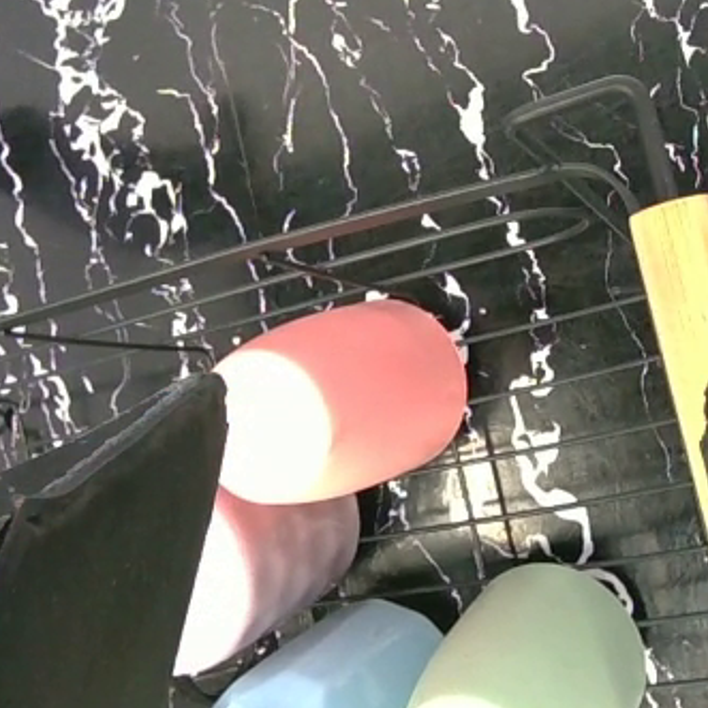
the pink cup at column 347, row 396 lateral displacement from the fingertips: 3.9 centimeters to the left
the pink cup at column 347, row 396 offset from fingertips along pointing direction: 7.4 centimeters
